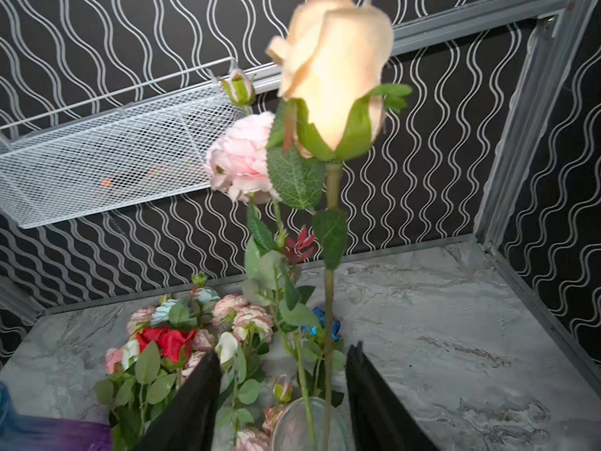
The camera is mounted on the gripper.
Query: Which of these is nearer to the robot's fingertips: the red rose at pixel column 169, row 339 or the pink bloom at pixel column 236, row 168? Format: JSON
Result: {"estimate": "pink bloom"}
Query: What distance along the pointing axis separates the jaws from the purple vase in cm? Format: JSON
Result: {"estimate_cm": 9.4}
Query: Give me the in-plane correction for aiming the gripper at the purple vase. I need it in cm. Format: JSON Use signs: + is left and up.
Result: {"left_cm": 30.5, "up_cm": -24.5}
